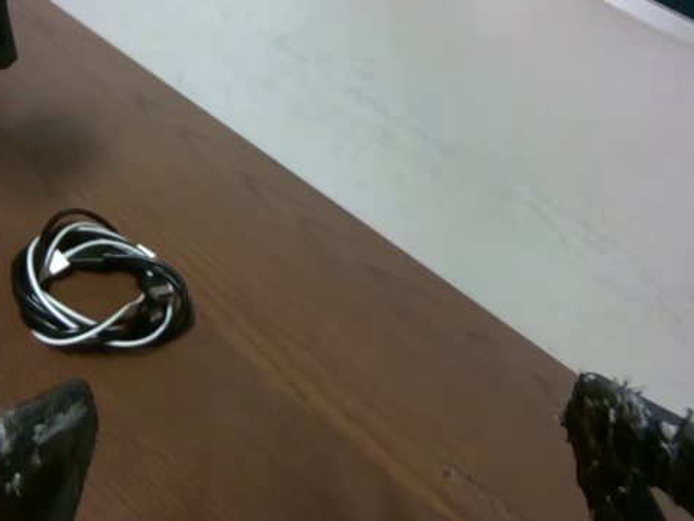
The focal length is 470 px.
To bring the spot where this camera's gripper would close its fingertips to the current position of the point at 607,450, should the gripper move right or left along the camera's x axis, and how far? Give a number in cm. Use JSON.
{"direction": "right", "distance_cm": 5.1}

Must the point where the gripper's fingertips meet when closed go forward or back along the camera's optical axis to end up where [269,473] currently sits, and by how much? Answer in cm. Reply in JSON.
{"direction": "forward", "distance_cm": 18.2}

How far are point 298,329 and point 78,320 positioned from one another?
17.1cm

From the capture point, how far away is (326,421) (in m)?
0.330

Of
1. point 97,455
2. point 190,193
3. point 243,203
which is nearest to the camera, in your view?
point 97,455

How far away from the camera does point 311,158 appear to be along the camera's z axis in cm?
65.1

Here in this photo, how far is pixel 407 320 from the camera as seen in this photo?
0.493 metres

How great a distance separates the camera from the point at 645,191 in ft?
1.705

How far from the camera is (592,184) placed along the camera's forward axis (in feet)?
1.759

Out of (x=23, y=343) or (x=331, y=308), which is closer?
(x=23, y=343)

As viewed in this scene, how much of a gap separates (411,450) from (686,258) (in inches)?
15.38

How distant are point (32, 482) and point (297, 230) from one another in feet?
1.518

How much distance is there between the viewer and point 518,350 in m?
0.558

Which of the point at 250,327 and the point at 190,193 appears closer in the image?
the point at 250,327

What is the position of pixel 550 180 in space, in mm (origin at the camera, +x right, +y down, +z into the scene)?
(233, -92, 550)

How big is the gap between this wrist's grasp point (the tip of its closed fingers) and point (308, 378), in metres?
0.267

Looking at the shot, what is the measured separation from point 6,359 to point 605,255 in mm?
574

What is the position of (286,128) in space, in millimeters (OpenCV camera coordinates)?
(-85, -185, 653)

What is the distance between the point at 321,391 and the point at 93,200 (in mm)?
256

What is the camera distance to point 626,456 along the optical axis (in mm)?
80

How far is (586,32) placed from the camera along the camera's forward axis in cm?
50.2

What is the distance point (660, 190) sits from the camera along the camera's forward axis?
515 millimetres

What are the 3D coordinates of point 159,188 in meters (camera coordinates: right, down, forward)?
(-0.189, -0.072, 0.462)

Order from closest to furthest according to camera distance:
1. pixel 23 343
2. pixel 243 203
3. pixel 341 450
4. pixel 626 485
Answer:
pixel 626 485 < pixel 23 343 < pixel 341 450 < pixel 243 203

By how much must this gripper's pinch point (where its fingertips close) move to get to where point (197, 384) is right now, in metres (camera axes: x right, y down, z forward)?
(-0.092, 0.046, 0.206)

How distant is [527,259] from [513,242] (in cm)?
2.6
